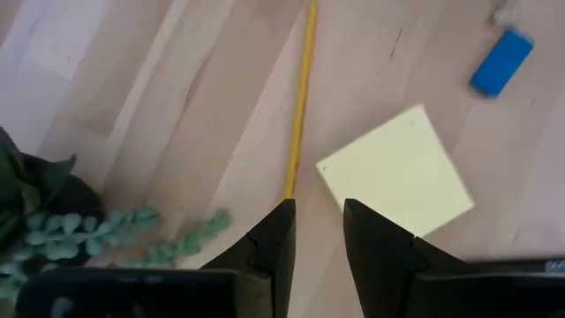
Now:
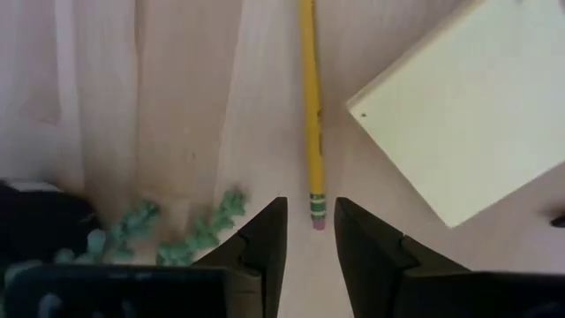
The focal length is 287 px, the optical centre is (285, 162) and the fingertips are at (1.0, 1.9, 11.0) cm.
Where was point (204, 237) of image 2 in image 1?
[191, 241]
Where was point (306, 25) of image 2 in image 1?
[298, 112]
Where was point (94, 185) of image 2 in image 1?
[112, 188]
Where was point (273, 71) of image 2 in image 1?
[271, 135]
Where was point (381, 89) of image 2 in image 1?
[337, 155]
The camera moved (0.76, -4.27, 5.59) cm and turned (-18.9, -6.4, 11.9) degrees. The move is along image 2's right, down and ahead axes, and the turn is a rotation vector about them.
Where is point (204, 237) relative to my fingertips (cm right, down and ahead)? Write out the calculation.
In image 1: (191, 241)
Lens distortion: small
Corrected for the turn = (191, 241) rotated by (18.9, 6.4, -11.9) degrees = (236, 157)
Parallax in y = 157 - 237 = -80 px
Pixels from centre = 157 - 162 = -5 px
Depth = (focal length * move down - pixels from centre * move ahead) / parallax = (287 * (-4.27) - (-5) * 5.59) / (-80) = (-1225.49 - (-27.95)) / (-80) = -1197.54 / (-80) = 15.0 cm
Right of the camera = (x - centre x) * depth / focal length = (204 - 285) * 15.0 / 287 = -4.2 cm
Down from the camera = (y - centre y) * depth / focal length = (237 - 162) * 15.0 / 287 = 3.9 cm
From the fingertips = (right, down, depth) - fingertips = (-4.2, 3.9, 15.0) - (1.0, 1.9, 11.0) = (-5.2, 2.0, 4.0) cm
Would closing now pinch that exact spot? no
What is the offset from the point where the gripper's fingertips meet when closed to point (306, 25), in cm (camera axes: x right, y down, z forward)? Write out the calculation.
In image 1: (298, 112)
Lens distortion: small
Corrected for the turn = (298, 112) rotated by (18.9, 6.4, -11.9) degrees = (311, -2)
Parallax in y = -2 - 25 = -27 px
Pixels from centre = -2 - 162 = -164 px
Depth = (focal length * move down - pixels from centre * move ahead) / parallax = (287 * (-4.27) - (-164) * 5.59) / (-27) = (-1225.49 - (-916.76)) / (-27) = -308.73 / (-27) = 11.4 cm
Right of the camera = (x - centre x) * depth / focal length = (306 - 285) * 11.4 / 287 = 0.8 cm
Down from the camera = (y - centre y) * depth / focal length = (25 - 162) * 11.4 / 287 = -5.4 cm
From the fingertips = (right, down, depth) - fingertips = (0.8, -5.4, 11.4) - (1.0, 1.9, 11.0) = (-0.2, -7.3, 0.4) cm
Would closing now pinch that exact spot? no
